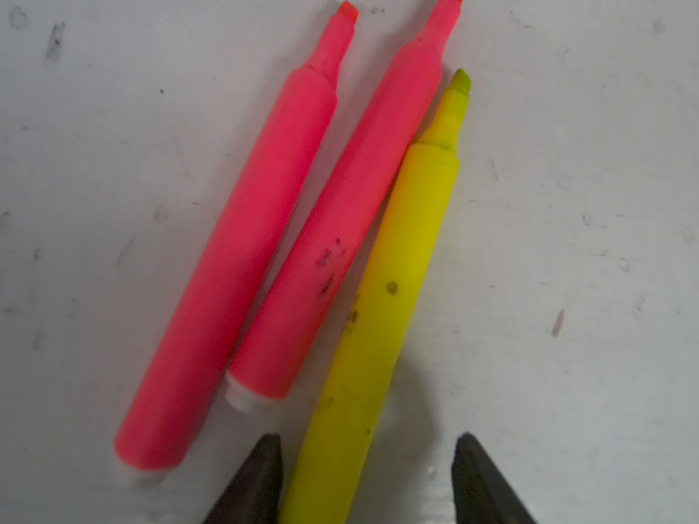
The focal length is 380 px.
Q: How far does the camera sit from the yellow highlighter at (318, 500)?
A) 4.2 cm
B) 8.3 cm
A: B) 8.3 cm
